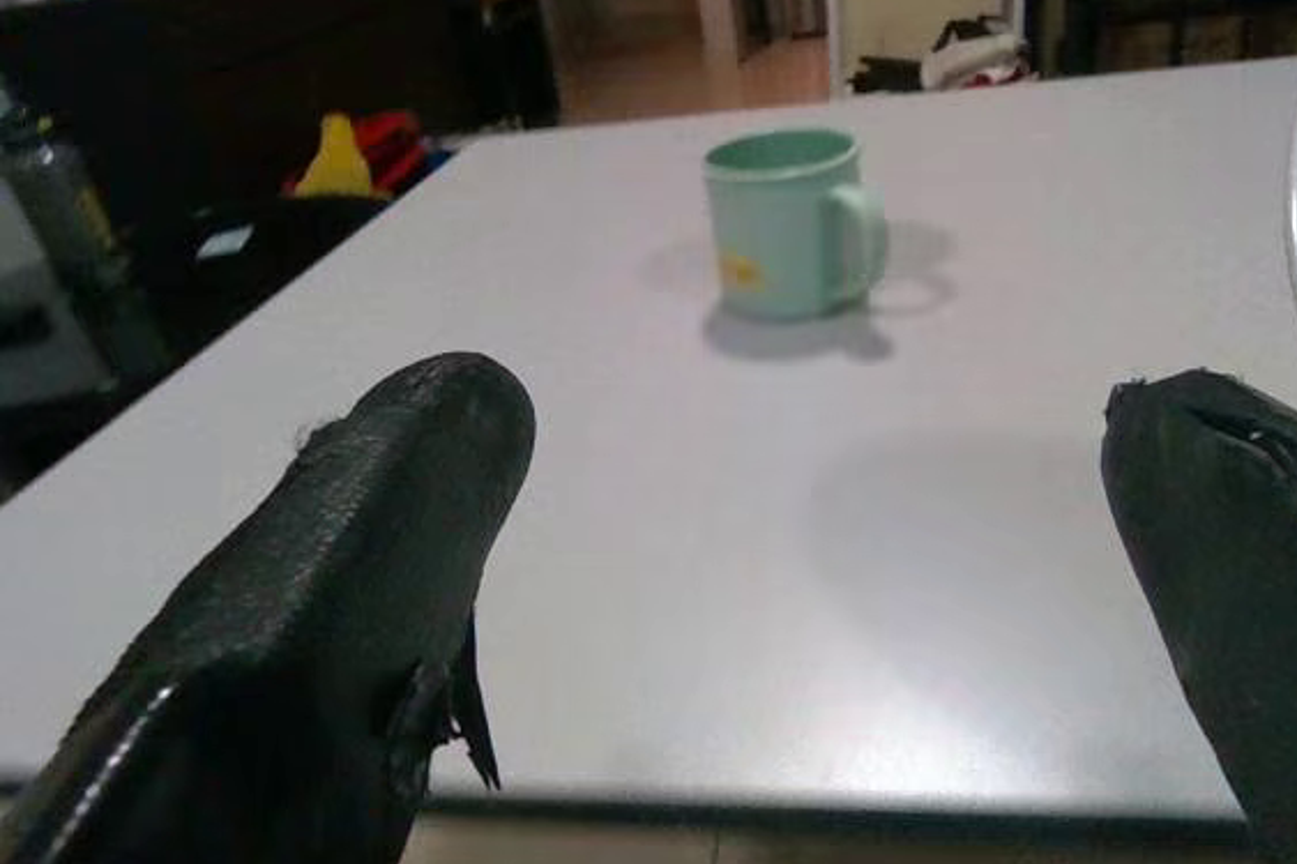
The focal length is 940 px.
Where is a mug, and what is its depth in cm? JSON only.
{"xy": [789, 222], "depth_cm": 42.3}
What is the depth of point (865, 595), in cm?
30.5
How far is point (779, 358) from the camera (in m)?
0.45
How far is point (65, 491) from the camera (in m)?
0.43
